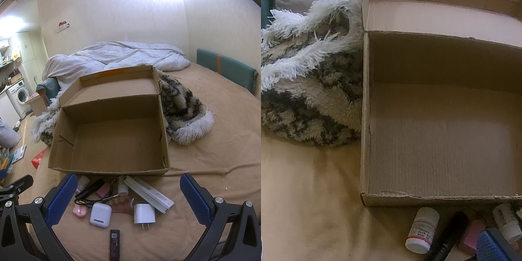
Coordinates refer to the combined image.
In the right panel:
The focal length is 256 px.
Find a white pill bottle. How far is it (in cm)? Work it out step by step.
Location: (422, 230)
Edges: (411, 226), (435, 235)
Size in the image = √((435 − 411)² + (235 − 226)²) = 26 px
Actual size ≈ 2.7 cm
Depth = focal length × actual size / size in the image = 256 × 2.7 / 26 = 26.6 cm
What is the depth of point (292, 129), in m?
0.34
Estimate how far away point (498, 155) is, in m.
0.33
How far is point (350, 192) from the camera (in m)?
0.31
